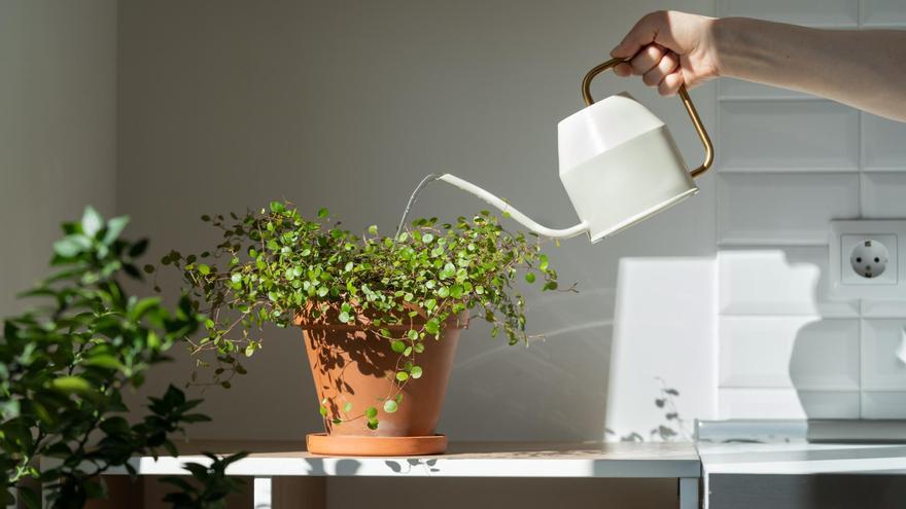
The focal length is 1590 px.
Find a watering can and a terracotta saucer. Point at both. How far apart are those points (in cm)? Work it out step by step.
Watering can: at (614, 166), depth ≈ 149.2 cm
Terracotta saucer: at (375, 445), depth ≈ 162.3 cm
Difference across the image ≈ 36.2 cm
Depth difference = 162.3 − 149.2 = 13.1 cm
Distance = √(difference across the image² + depth difference²) = √(36.2² + 13.1²) = 38.5 cm
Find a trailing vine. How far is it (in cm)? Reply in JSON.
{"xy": [356, 285], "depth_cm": 161.2}
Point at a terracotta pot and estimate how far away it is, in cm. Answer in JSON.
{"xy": [373, 384], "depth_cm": 162.4}
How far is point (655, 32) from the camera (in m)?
1.617
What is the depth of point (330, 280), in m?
1.603
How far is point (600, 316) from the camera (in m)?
1.908
